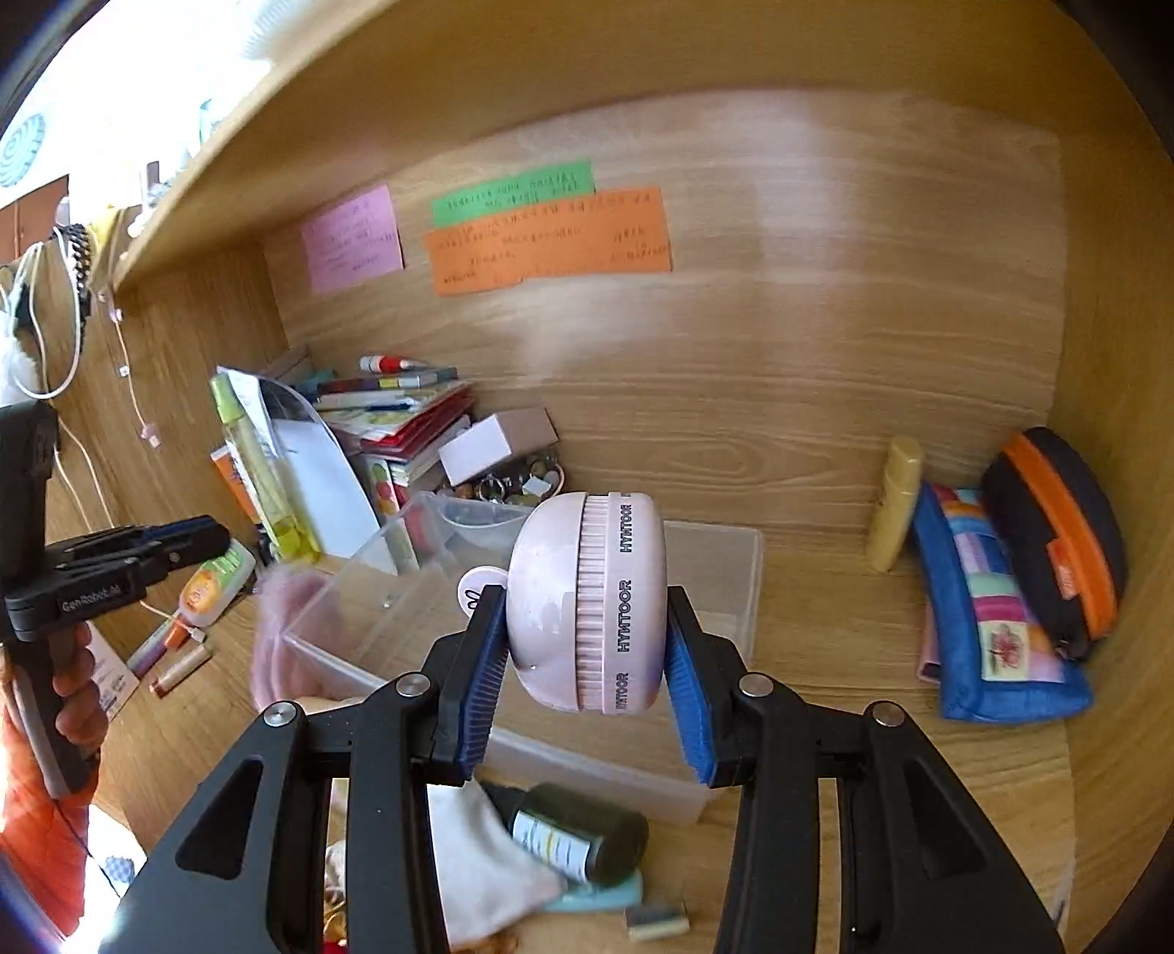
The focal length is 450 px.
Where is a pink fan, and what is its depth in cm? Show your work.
Position in the image: (580, 556)
Opposite edges: (562, 495), (562, 709)
Apparent span = 709 - 495 = 214 px
True span ~ 5.3 cm
Distance from the camera = focal length * true span / apparent span = 450 * 5.3 / 214 = 11.1 cm
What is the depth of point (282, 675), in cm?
22.1
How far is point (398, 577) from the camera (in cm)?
31.8
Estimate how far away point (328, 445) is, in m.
0.318
